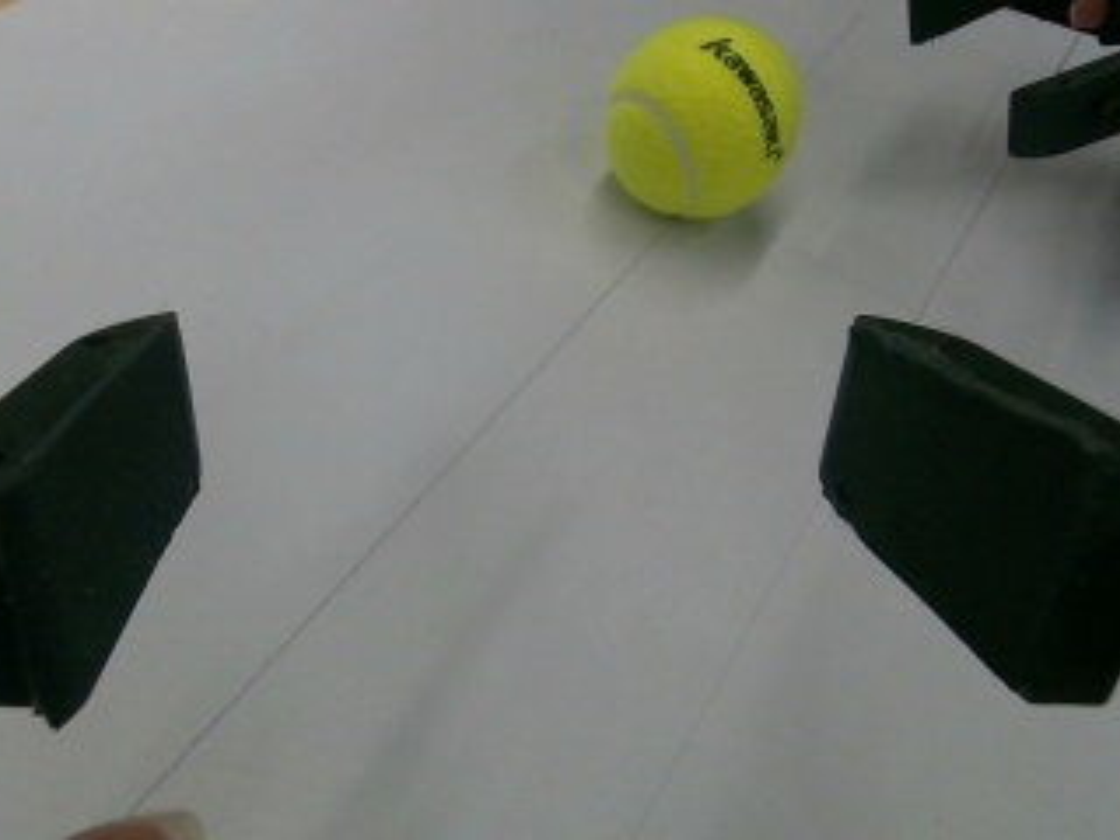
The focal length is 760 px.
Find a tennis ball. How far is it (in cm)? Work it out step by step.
Location: (705, 92)
Edge pixels: (607, 117), (796, 117)
Size in the image = 796 - 607 = 189 px
Actual size ≈ 6.1 cm
Depth = focal length · actual size / size in the image = 760 · 6.1 / 189 = 24.5 cm
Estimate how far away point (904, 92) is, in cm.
35.3
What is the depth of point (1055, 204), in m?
0.313
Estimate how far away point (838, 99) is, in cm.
34.6
